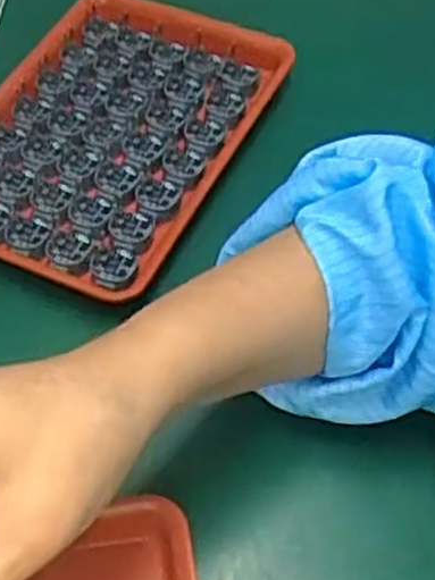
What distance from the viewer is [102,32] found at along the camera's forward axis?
0.600 meters

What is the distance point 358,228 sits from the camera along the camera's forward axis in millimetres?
366

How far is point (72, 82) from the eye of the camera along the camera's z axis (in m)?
0.570

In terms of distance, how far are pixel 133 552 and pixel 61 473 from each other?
0.137m

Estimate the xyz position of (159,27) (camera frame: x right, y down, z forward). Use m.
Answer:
(-0.040, -0.176, 0.597)

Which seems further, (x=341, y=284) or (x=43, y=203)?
(x=43, y=203)

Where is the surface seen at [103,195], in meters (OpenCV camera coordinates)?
(-0.067, -0.055, 0.514)

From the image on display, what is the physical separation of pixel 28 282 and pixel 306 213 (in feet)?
0.560

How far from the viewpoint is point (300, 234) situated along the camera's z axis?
1.233ft

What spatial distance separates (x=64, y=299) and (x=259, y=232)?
0.406 feet

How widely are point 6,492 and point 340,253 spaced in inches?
7.08

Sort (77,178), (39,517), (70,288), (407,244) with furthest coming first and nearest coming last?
(77,178) → (70,288) → (407,244) → (39,517)

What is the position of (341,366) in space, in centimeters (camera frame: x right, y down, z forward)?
(5.5, 3.4, 38.9)

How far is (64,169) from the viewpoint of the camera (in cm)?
52.5

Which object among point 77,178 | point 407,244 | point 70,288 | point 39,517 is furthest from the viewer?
point 77,178

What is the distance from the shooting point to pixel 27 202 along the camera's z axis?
0.510m

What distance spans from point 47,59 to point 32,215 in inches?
4.91

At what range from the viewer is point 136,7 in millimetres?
605

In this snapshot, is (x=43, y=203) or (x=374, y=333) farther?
(x=43, y=203)

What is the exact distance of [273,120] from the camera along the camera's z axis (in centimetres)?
56.4

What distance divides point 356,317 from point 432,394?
0.054 meters

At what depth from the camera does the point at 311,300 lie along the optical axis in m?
0.359

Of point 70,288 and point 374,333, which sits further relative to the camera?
point 70,288
